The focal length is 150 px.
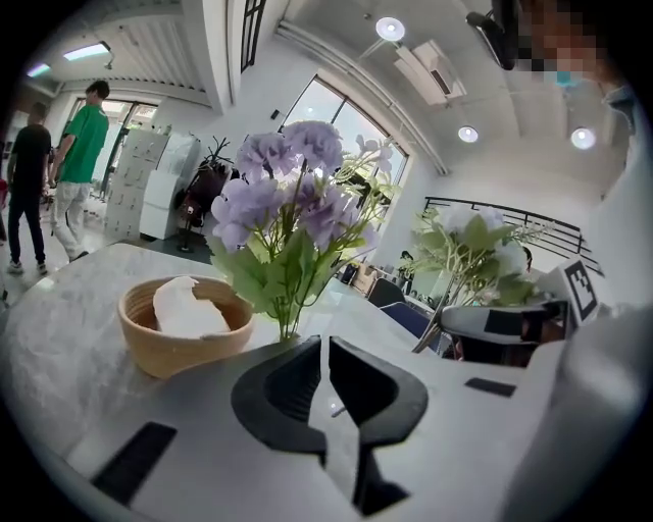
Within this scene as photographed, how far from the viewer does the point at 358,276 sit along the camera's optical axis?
13.129 ft

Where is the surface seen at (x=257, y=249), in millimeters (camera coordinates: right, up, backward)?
(-56, 10, -119)

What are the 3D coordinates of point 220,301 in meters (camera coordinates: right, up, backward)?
(-0.204, -0.077, -0.258)

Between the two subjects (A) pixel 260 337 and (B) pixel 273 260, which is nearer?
(B) pixel 273 260

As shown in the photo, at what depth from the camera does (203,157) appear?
1966 millimetres

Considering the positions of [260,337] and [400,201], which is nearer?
[260,337]

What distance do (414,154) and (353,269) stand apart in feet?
13.410

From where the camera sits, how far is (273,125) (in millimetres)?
2280

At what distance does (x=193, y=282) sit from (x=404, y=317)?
2.895 ft

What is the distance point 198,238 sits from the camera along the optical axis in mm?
2250

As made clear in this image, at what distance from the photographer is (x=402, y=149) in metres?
3.748

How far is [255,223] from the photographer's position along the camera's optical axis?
0.112m

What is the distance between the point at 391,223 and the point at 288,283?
468.0 centimetres

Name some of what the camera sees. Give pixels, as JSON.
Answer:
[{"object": "white wad", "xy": [183, 307]}]

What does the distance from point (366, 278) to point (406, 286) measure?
45.22 inches

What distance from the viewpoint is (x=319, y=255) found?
12.8cm

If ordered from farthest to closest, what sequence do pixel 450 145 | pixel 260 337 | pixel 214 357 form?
pixel 450 145, pixel 260 337, pixel 214 357

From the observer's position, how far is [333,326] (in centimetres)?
49.5
